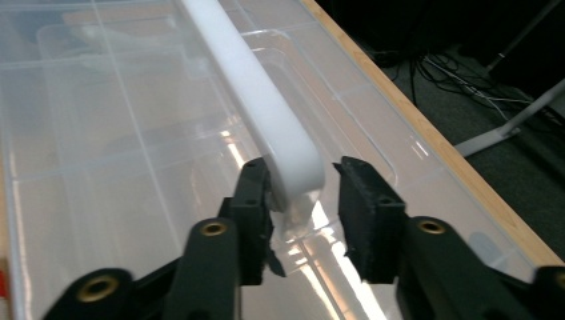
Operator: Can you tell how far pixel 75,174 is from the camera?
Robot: About 11.1 in
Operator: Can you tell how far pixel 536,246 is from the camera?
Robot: About 13.8 in
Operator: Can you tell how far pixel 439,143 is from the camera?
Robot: About 16.4 in
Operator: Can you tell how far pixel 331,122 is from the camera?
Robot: About 15.6 in
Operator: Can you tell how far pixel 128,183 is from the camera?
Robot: About 11.3 in
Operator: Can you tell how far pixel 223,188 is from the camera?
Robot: About 11.8 in
